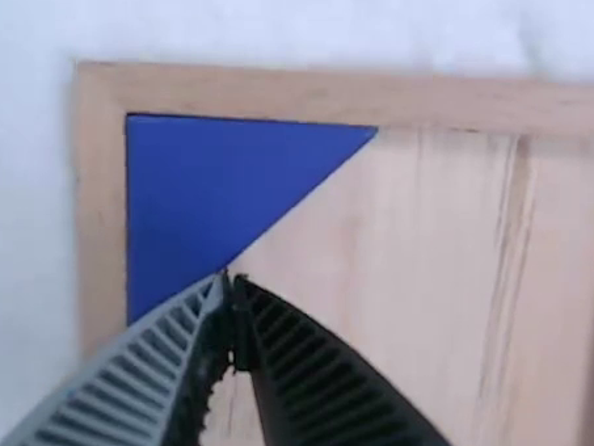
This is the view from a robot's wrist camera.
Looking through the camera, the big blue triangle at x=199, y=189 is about 5.2 in away.
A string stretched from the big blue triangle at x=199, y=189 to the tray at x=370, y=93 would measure 1.7 in.
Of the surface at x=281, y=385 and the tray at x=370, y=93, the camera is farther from the tray at x=370, y=93.
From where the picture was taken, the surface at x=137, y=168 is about 5.1 in away.
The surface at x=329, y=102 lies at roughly 4.9 in from the camera.
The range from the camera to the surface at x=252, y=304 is 4.6 in.
